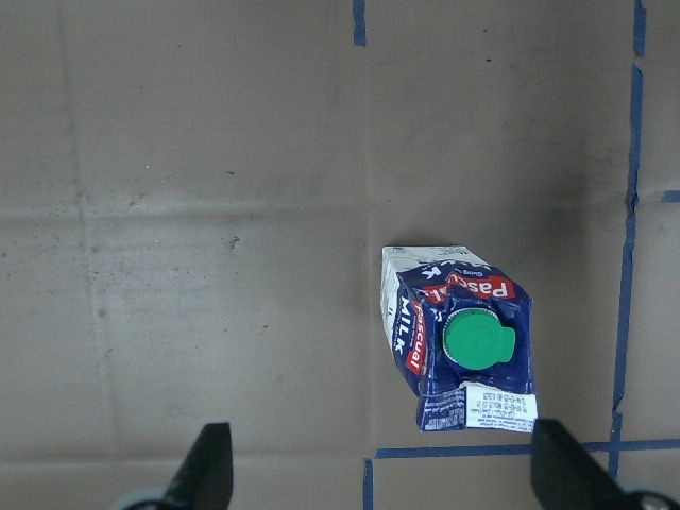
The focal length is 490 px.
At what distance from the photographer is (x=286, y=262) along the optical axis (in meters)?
0.447

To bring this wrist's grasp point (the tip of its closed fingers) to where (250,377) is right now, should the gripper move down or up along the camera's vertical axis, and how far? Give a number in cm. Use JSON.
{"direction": "down", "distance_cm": 5.9}

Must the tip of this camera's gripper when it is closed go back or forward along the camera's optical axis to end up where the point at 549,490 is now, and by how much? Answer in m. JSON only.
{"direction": "back", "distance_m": 0.026}

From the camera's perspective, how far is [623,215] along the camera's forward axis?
442mm

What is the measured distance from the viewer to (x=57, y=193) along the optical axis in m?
0.435

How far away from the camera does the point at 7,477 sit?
0.478 m

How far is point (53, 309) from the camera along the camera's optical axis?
452 millimetres

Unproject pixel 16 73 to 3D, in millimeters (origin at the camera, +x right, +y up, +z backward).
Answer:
(-284, 153, -419)

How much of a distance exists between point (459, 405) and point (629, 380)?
286mm

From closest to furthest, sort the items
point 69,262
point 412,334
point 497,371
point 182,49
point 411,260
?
point 497,371
point 412,334
point 411,260
point 182,49
point 69,262

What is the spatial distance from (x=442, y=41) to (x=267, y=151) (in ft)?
0.580

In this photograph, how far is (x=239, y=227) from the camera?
44.1 cm

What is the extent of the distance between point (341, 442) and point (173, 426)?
0.162m

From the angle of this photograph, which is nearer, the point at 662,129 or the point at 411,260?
the point at 411,260

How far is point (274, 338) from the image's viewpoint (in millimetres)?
457

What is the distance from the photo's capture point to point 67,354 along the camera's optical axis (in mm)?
458

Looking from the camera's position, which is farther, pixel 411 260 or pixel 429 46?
pixel 429 46

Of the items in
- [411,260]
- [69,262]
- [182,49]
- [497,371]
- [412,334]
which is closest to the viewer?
[497,371]

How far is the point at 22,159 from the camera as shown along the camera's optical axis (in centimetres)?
43.1

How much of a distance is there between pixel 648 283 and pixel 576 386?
0.117m

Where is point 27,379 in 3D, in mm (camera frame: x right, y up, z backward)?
(-302, -121, -462)

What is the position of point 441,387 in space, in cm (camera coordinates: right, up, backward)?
(5.1, -7.3, -26.5)

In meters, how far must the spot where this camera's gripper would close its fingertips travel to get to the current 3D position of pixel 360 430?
0.332

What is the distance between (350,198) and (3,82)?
315 mm

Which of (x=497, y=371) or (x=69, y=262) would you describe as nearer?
(x=497, y=371)

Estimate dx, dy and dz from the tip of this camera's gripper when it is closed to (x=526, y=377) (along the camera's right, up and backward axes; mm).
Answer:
(85, -7, -102)

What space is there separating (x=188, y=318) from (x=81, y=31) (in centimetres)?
26.4
